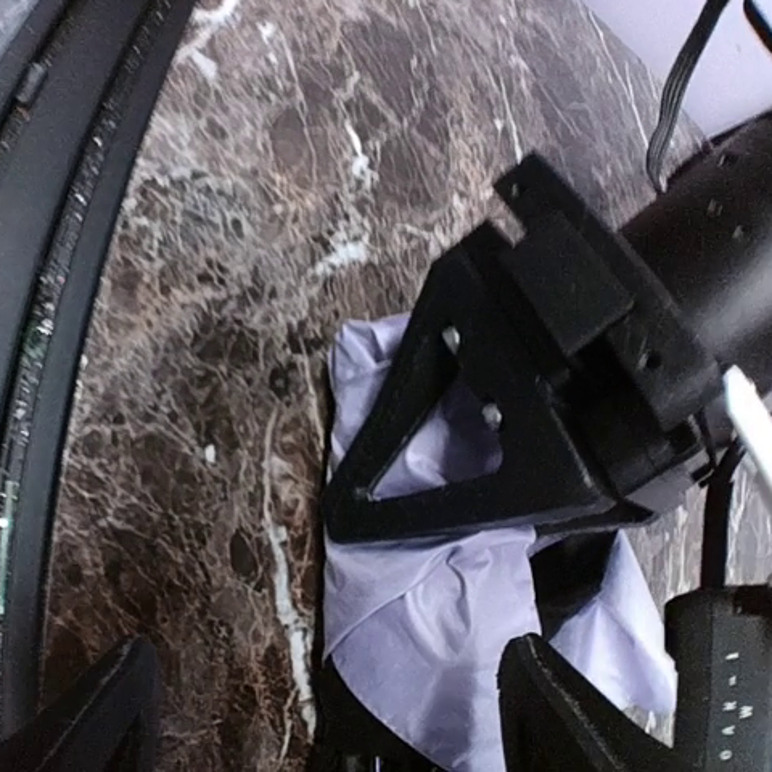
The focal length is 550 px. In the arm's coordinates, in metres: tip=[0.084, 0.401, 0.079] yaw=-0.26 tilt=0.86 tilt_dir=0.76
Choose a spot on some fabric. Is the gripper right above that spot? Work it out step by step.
Fabric: pixel (423, 615)
Spot straight below the gripper: (213, 617)
Gap right in the image ≈ 0.033 m
Gap up in the image ≈ 0.005 m
Image right, in the arm's axes = (cos(yaw), sin(yaw)) = (cos(-0.26), sin(-0.26)) = (0.966, -0.257)
Image up, in the arm's axes = (-sin(yaw), cos(yaw)) = (0.257, 0.966)
Move = gap right × image right + gap up × image up = 0.033 × (0.966, -0.257) + 0.005 × (0.257, 0.966) = (0.033, -0.004) m
Target = tip + move = (0.084, 0.401) + (0.033, -0.004) = (0.117, 0.397) m
Distance to move = √(0.033² + (-0.004)²) = 0.033 m
Lined up (within 0.02 m)? 0.033 ≥ 0.02, so no
